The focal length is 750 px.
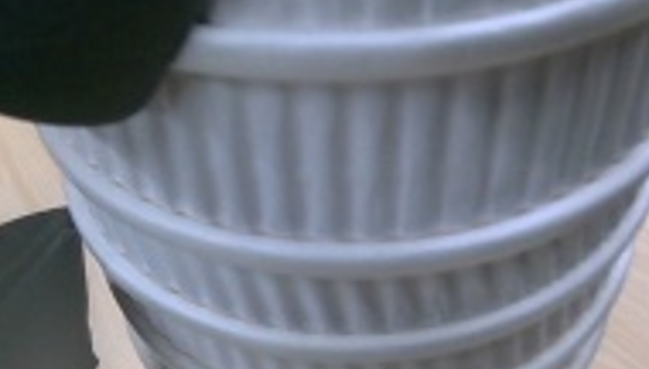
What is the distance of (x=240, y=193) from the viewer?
0.212ft

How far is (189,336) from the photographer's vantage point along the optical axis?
8.5 centimetres

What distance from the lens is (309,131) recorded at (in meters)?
0.06

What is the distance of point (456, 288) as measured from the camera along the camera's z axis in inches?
2.91

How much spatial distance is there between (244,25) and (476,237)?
0.101 ft

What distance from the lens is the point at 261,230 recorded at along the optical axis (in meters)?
0.07

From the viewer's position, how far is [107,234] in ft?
0.27

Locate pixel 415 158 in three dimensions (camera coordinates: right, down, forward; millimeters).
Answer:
(7, -2, 61)

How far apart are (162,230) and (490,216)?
31 millimetres

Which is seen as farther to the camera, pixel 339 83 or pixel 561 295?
pixel 561 295

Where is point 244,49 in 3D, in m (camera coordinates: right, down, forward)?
(-0.006, -0.009, 0.052)

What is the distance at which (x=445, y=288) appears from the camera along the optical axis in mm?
74

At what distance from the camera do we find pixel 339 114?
57 millimetres

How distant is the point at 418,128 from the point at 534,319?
0.03 metres

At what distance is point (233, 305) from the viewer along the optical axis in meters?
0.08

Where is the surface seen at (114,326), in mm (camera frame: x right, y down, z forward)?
(-107, 72, 376)

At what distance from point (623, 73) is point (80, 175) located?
0.05m

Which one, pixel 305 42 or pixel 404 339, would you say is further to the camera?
pixel 404 339

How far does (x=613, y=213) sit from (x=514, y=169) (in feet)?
0.06

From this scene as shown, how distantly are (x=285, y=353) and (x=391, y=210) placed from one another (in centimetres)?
2.4

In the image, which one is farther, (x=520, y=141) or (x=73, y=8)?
(x=520, y=141)
